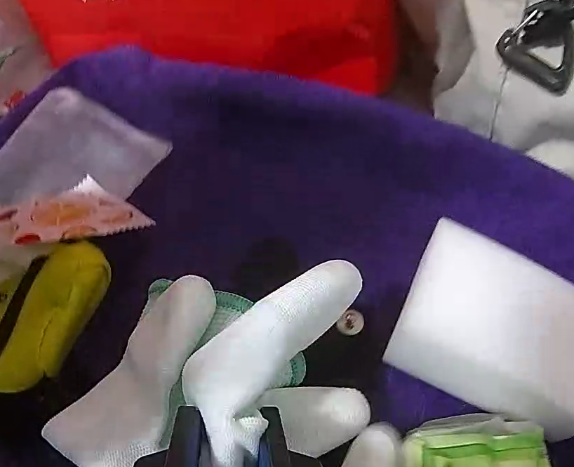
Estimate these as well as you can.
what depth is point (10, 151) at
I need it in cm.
Approximately 19.4 cm.
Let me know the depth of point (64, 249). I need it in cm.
Approximately 14.9 cm.
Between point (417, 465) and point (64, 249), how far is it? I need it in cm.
~14.3 cm
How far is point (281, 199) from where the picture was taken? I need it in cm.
It's about 19.4 cm away.
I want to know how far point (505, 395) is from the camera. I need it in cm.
12.0 cm.
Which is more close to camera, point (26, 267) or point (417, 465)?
It looks like point (417, 465) is nearer.
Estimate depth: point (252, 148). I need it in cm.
Roughly 20.9 cm from the viewpoint.
